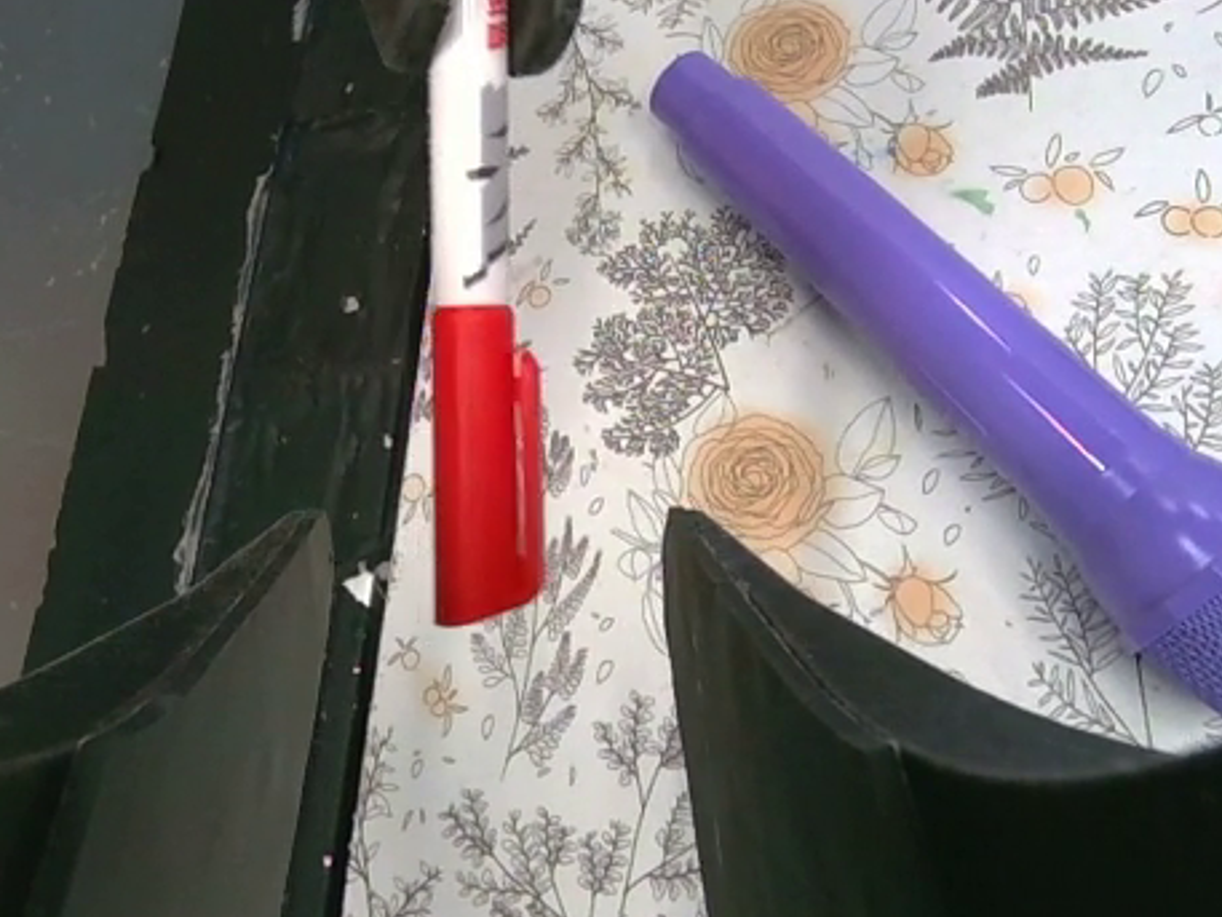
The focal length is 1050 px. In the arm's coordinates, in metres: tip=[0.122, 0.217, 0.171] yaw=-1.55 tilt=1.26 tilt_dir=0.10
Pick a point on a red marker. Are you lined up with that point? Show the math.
Red marker: at (490, 549)
Going straight down, the gripper lands at: (496, 537)
Offset right in the image: about 0.003 m
Offset up in the image: about -0.006 m
Image right, in the arm's axes = (cos(yaw), sin(yaw)) = (cos(-1.55), sin(-1.55)) = (0.021, -1.000)
Image up, in the arm's axes = (-sin(yaw), cos(yaw)) = (1.000, 0.021)
Move = offset right * image right + offset up * image up = 0.003 * (0.021, -1.000) + (-0.006) * (1.000, 0.021) = (-0.006, -0.003) m
Goal = tip + move = (0.122, 0.217) + (-0.006, -0.003) = (0.116, 0.214) m
Distance to move = sqrt((-0.006)^2 + (-0.003)^2) = 0.007 m
Lined up (within 0.02 m)? 0.007 < 0.02, so yes
